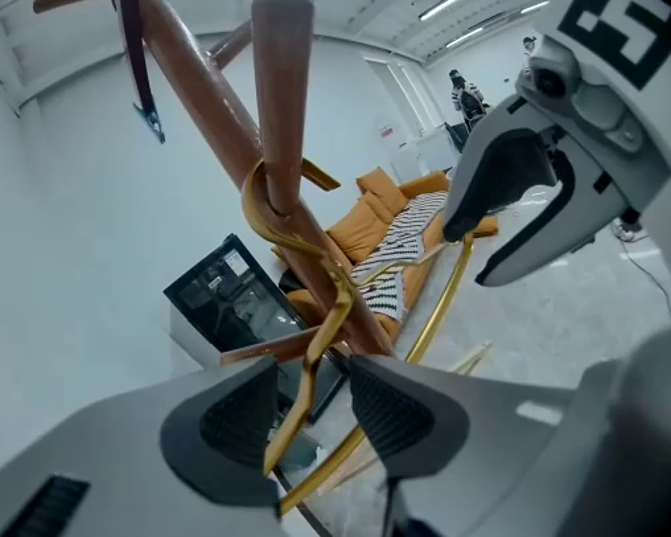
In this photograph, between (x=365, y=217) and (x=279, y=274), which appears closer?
(x=279, y=274)

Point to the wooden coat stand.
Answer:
(190, 57)

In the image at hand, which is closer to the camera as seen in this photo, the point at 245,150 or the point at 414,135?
the point at 245,150

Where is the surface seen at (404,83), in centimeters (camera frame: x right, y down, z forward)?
(161.6, -391.4, 326.5)

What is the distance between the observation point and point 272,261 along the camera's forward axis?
1272 mm

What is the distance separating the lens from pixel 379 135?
7.033 feet

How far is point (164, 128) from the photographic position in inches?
31.57

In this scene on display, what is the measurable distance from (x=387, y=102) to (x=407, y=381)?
138.97 inches

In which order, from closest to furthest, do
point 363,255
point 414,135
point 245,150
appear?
point 245,150 < point 363,255 < point 414,135

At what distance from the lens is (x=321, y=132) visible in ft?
5.170

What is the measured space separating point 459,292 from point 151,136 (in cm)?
218.5

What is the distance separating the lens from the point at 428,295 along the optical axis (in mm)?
1363

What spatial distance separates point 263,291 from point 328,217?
918mm

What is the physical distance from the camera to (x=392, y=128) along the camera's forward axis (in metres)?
1.982

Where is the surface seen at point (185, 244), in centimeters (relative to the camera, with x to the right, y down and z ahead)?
(-84.4, -13.3, 93.7)

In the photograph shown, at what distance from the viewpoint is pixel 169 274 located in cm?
88.1

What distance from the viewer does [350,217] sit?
62.34 inches

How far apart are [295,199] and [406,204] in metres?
2.012
